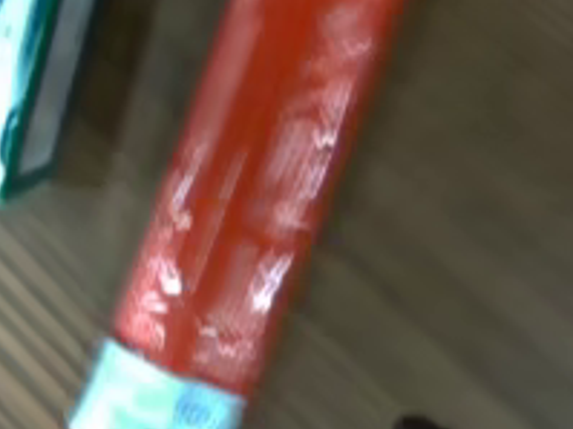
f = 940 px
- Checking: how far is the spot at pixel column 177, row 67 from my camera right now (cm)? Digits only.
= 18
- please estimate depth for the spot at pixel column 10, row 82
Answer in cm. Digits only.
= 16
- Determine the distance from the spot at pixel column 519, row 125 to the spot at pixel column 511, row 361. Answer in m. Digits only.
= 0.04
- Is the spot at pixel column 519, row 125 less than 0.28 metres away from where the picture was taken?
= Yes.
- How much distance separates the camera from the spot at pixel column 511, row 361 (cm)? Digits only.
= 19
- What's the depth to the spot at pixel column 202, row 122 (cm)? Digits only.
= 18
